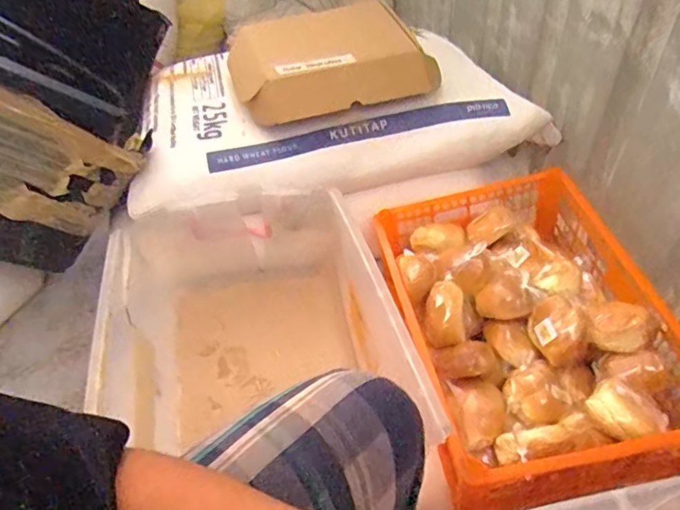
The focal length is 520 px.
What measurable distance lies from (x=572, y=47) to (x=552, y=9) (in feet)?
0.279

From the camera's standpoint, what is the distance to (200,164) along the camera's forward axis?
0.820 meters

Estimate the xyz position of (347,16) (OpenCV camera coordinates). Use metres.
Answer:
(0.015, -0.450, 0.975)

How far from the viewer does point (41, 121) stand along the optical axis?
0.680 metres

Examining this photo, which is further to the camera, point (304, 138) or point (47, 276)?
point (47, 276)

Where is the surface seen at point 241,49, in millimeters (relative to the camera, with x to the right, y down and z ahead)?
(-187, -390, 985)

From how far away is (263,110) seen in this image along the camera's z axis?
837 millimetres

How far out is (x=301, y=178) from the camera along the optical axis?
0.836 m

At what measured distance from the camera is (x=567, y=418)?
0.634 m

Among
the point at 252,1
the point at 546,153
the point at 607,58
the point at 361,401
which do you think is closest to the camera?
the point at 361,401

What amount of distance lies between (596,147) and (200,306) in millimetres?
703

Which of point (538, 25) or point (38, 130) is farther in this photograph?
point (538, 25)

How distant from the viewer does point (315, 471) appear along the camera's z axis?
0.360 m

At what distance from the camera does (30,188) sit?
2.438 feet

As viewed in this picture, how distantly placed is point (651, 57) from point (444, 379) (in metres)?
0.506

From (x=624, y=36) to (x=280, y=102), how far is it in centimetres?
50.3

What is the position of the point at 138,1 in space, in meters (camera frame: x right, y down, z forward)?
(-0.393, -0.496, 1.013)

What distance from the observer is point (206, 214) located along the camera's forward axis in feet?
2.616

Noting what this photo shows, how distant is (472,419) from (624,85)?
1.720 feet

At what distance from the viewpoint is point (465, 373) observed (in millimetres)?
651

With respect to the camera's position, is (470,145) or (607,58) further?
(470,145)

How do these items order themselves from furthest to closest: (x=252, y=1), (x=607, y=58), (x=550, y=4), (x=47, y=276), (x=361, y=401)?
1. (x=252, y=1)
2. (x=47, y=276)
3. (x=550, y=4)
4. (x=607, y=58)
5. (x=361, y=401)

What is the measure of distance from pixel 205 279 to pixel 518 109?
0.594 meters
